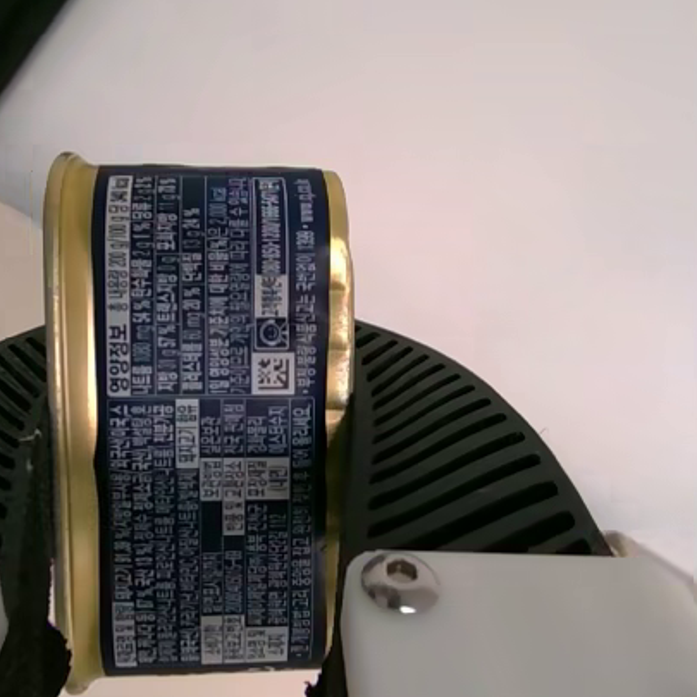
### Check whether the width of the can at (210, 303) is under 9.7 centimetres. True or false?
true

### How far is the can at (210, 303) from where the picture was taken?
10.2 centimetres

